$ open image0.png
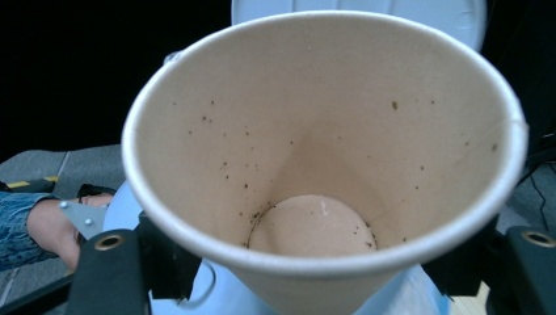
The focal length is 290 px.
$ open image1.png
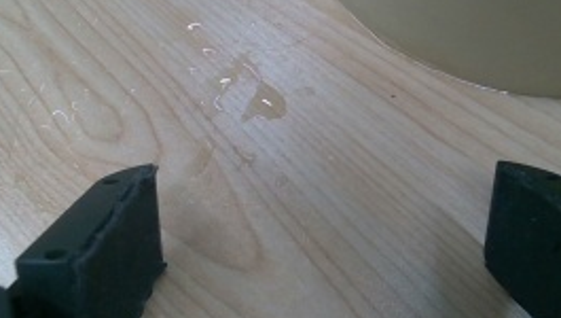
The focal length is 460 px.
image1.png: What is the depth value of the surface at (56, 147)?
0.12 m
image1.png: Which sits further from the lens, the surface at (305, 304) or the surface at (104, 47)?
the surface at (104, 47)
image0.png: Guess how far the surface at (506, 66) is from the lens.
1.30 m
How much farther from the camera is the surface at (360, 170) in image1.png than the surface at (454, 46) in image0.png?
0.04 m
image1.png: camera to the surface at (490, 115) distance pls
0.12 m
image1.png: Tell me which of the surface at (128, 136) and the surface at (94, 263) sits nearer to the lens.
the surface at (94, 263)
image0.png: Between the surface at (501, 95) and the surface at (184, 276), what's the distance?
0.09 m
